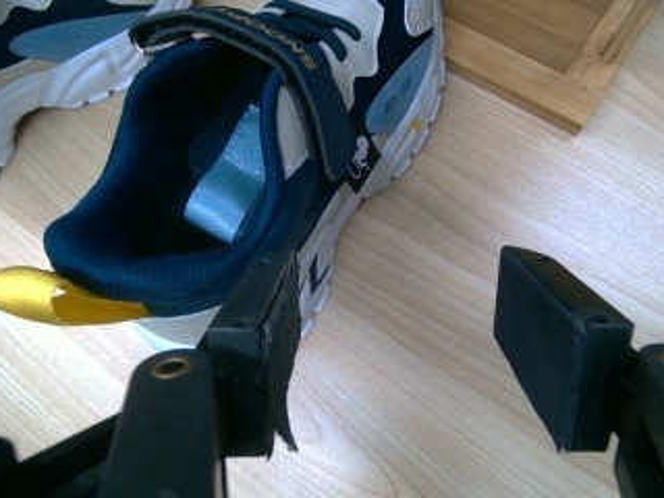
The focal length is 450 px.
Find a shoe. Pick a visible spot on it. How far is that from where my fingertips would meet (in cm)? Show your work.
Where the fingertips would meet: pixel (398, 275), depth ≈ 11.2 cm
Shoe: pixel (281, 100), depth ≈ 13.8 cm
Ahead = object depth − fingertip depth = 13.8 − 11.2 = 2.6 cm
Right of the fingertips ≈ -3.4 cm
Down from the fingertips ≈ -5.2 cm
Total distance = √(ahead² + right² + down²) = √(2.6² + (-3.4)² + (-5.2)²) = 6.7 cm
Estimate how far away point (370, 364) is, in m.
0.205
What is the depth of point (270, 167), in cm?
13.7
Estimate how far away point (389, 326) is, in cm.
20.9
